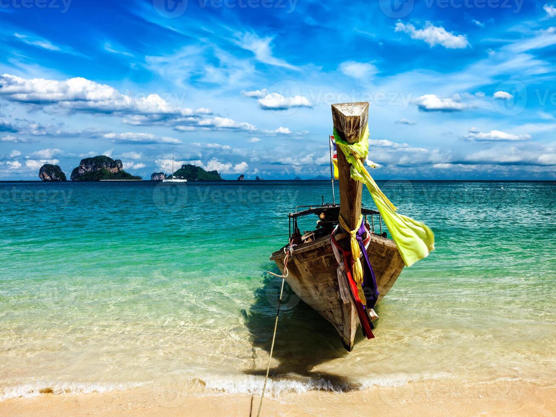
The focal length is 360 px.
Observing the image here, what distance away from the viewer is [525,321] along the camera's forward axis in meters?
8.54

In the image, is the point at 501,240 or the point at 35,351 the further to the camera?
the point at 501,240

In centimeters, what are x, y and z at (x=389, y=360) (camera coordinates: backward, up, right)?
(-704, -297, 219)

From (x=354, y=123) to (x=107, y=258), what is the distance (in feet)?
46.1

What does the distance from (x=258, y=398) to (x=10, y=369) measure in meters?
4.78

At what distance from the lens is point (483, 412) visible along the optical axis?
17.9 feet

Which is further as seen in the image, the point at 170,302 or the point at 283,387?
the point at 170,302

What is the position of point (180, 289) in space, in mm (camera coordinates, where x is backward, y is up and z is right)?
(-11633, -2638, -3154)

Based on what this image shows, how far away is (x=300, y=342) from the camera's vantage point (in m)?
7.91

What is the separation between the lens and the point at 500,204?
44.9 metres

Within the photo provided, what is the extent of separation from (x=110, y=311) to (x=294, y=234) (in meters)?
5.44

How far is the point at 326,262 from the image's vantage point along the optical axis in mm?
6945

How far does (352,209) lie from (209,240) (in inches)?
591

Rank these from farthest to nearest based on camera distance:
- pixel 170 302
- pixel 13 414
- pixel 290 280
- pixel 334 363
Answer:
pixel 170 302 > pixel 290 280 > pixel 334 363 > pixel 13 414

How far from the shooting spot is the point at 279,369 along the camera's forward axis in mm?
6785

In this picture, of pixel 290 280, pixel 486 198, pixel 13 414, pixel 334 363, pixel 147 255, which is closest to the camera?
pixel 13 414

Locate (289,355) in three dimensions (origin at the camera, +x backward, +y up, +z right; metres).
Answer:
(-7.39, -3.01, 0.24)

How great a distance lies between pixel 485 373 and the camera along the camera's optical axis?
6480mm

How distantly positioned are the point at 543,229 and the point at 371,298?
68.9 feet

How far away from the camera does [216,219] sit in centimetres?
2931

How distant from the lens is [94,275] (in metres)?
13.2

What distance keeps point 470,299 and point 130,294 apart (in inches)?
397

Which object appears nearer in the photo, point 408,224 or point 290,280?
point 408,224
